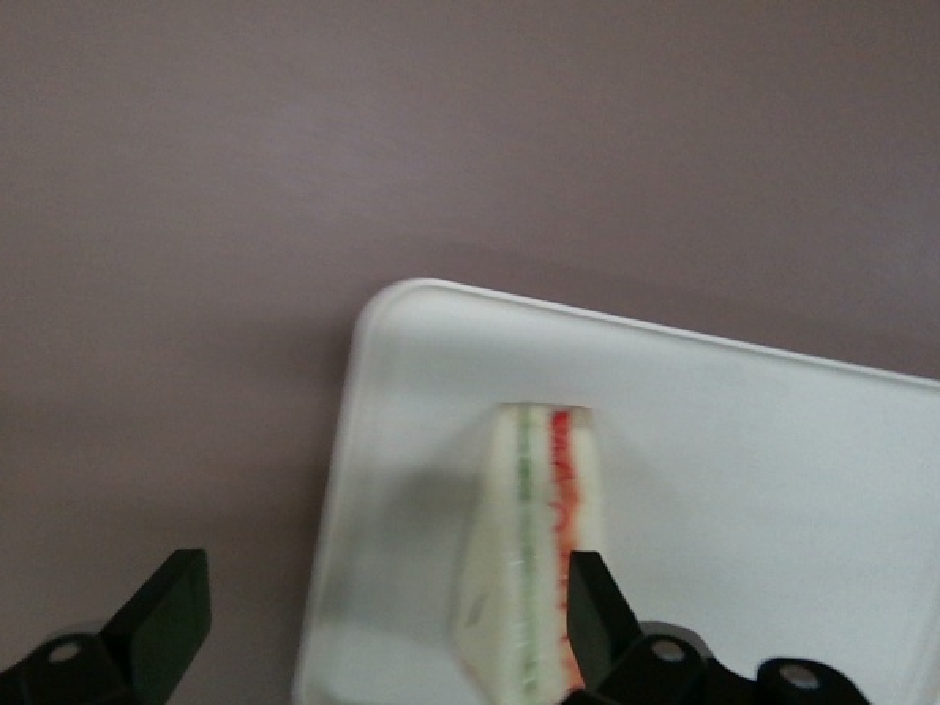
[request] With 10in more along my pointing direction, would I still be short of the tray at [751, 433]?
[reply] no
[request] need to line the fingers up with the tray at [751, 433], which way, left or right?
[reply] Confirmed: right.
